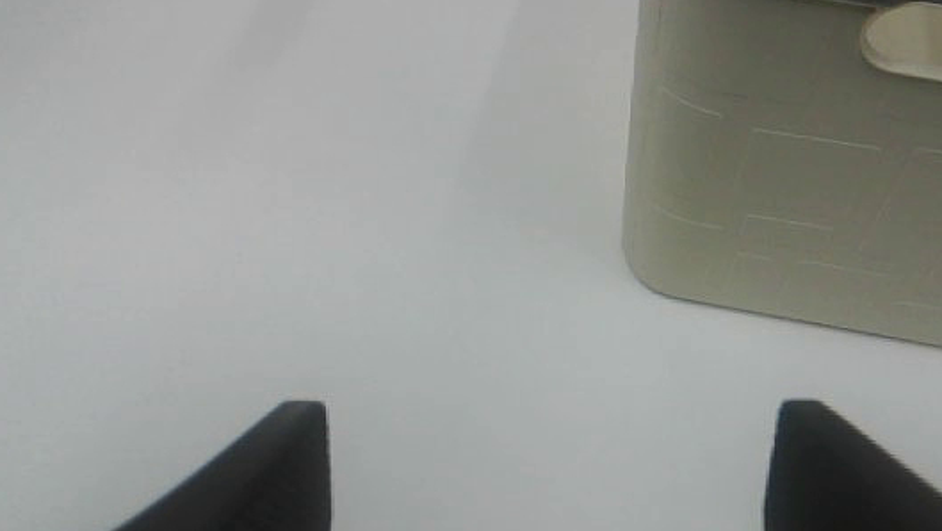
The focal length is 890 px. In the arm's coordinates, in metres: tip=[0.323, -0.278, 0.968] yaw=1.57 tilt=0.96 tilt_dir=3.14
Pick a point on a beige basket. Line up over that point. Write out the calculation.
Beige basket: pixel (869, 139)
Going straight down, the gripper lands: below the image
Offset right in the image ≈ 0.112 m
Offset up in the image ≈ 0.152 m
Image right, in the arm's axes = (cos(yaw), sin(yaw)) = (cos(1.57), sin(1.57)) = (0.001, 1.000)
Image up, in the arm's axes = (-sin(yaw), cos(yaw)) = (-1.000, 0.001)
Move = offset right × image right + offset up × image up = 0.112 × (0.001, 1.000) + 0.152 × (-1.000, 0.001) = (-0.152, 0.112) m
Target = tip + move = (0.323, -0.278) + (-0.152, 0.112) = (0.171, -0.166) m
Distance to move = √((-0.152)² + 0.112²) = 0.189 m
Lined up before the move (within 0.02 m)? 0.189 ≥ 0.02, so no
